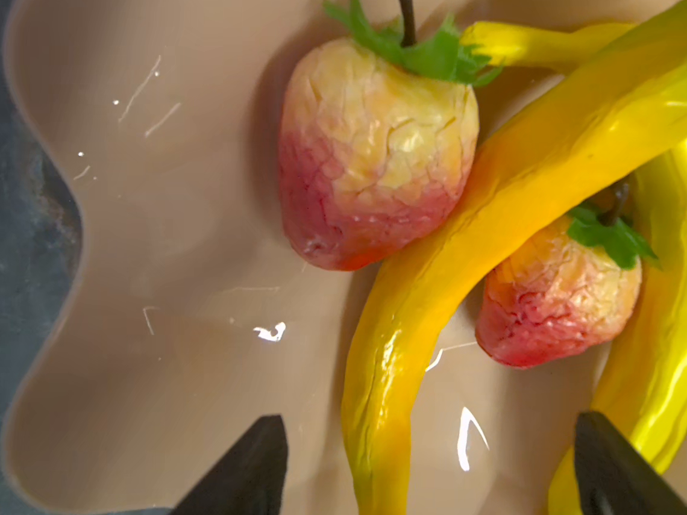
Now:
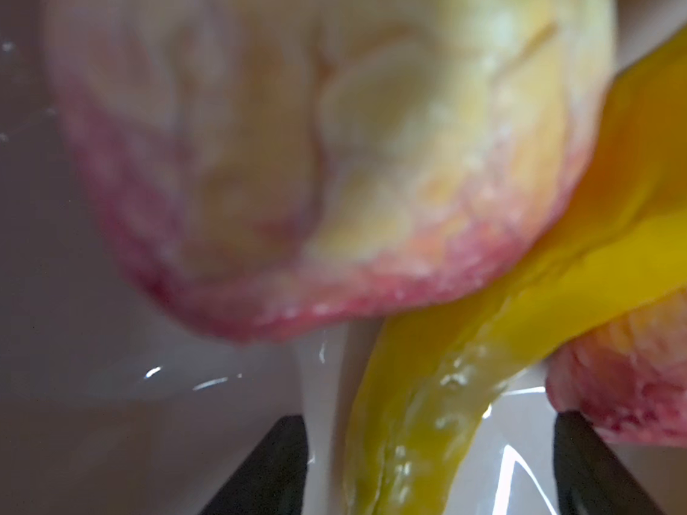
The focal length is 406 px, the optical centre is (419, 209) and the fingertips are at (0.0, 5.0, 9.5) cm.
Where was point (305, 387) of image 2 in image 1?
[318, 342]
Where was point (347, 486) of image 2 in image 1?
[346, 397]
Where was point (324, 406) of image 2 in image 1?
[327, 354]
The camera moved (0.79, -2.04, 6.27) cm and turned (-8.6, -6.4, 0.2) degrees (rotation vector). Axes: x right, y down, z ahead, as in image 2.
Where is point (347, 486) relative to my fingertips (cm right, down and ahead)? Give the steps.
In image 1: (346, 397)
Lens distortion: small
Without the rotation = (346, 397) rotated by (8.6, 6.4, -0.2) degrees = (395, 326)
Shift in y = 326 - 486 = -160 px
Pixels from centre = 326 - 209 = 117 px
Depth = (focal length · move down - pixels from centre · move ahead) / shift = (406 · (-2.04) - 117 · 6.27) / (-160) = (-828.24 - 733.59) / (-160) = -1561.83 / (-160) = 9.8 cm
Right of the camera ≈ -1.7 cm
Down from the camera ≈ 6.2 cm
Offset = (right, down, depth) - fingertips = (-1.7, 6.2, 9.8) - (0.0, 5.0, 9.5) = (-1.7, 1.2, 0.3) cm
Between the fingers? maybe
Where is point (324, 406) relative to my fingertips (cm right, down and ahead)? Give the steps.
In image 1: (327, 354)
Lens distortion: small
Without the rotation = (327, 354) rotated by (8.6, 6.4, -0.2) degrees = (377, 287)
Shift in y = 287 - 406 = -119 px
Pixels from centre = 287 - 209 = 78 px
Depth = (focal length · move down - pixels from centre · move ahead) / shift = (406 · (-2.04) - 78 · 6.27) / (-119) = (-828.24 - 489.06) / (-119) = -1317.3 / (-119) = 11.1 cm
Right of the camera ≈ -2.6 cm
Down from the camera ≈ 5.0 cm
Offset = (right, down, depth) - fingertips = (-2.6, 5.0, 11.1) - (0.0, 5.0, 9.5) = (-2.6, 0.0, 1.6) cm
Between the fingers? maybe
